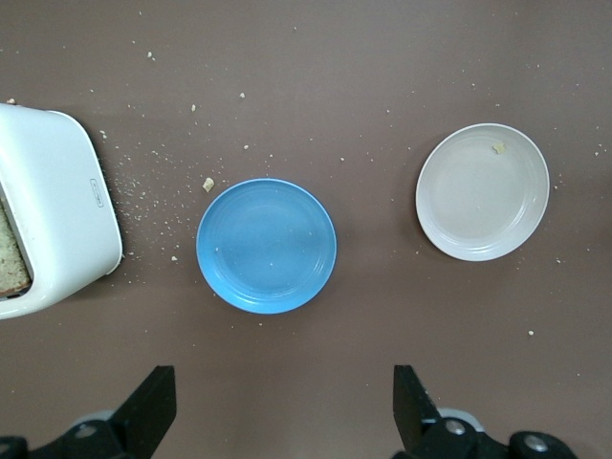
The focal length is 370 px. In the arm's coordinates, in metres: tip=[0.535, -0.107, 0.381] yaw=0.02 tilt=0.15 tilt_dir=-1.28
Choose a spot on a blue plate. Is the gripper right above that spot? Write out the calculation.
Blue plate: pixel (266, 236)
Going straight down, the gripper lands at: (290, 216)
Offset right in the image ≈ -0.037 m
Offset up in the image ≈ -0.029 m
Image right, in the arm's axes = (cos(yaw), sin(yaw)) = (cos(0.02), sin(0.02)) = (1.000, 0.020)
Image up, in the arm's axes = (-sin(yaw), cos(yaw)) = (-0.020, 1.000)
Move = offset right × image right + offset up × image up = -0.037 × (1.000, 0.020) + (-0.029) × (-0.020, 1.000) = (-0.036, -0.030) m
Goal = tip + move = (0.535, -0.107) + (-0.036, -0.030) = (0.499, -0.137) m
Length of the move = √((-0.036)² + (-0.030)²) = 0.047 m
Lined up (within 0.02 m)? 0.047 ≥ 0.02, so no
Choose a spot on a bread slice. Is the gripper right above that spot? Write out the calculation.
Bread slice: pixel (15, 279)
Going straight down, the gripper lands at: (290, 216)
Offset right in the image ≈ -0.275 m
Offset up in the image ≈ -0.025 m
Image right, in the arm's axes = (cos(yaw), sin(yaw)) = (cos(0.02), sin(0.02)) = (1.000, 0.020)
Image up, in the arm's axes = (-sin(yaw), cos(yaw)) = (-0.020, 1.000)
Move = offset right × image right + offset up × image up = -0.275 × (1.000, 0.020) + (-0.025) × (-0.020, 1.000) = (-0.275, -0.031) m
Goal = tip + move = (0.535, -0.107) + (-0.275, -0.031) = (0.260, -0.138) m
Length of the move = √((-0.275)² + (-0.031)²) = 0.277 m
Lined up (within 0.02 m)? 0.277 ≥ 0.02, so no
